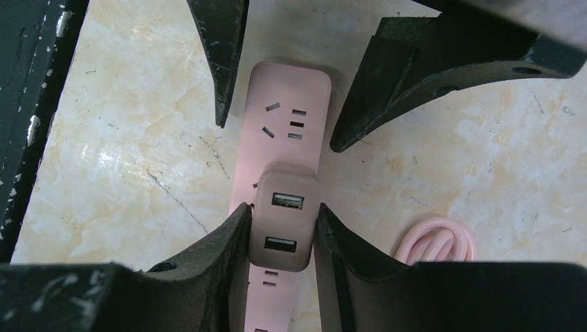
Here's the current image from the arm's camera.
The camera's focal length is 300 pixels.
Question: Which of these is closer to the viewer: the surface at 290,130 or the surface at 444,131?
(a) the surface at 444,131
(b) the surface at 290,130
Answer: b

Question: Which of these is closer to the viewer: the surface at 417,75 or the surface at 457,151?
(a) the surface at 417,75
(b) the surface at 457,151
Answer: a

Question: Which of these is closer to the viewer: the surface at 504,152 or the surface at 106,39?
(a) the surface at 106,39
(b) the surface at 504,152
Answer: a

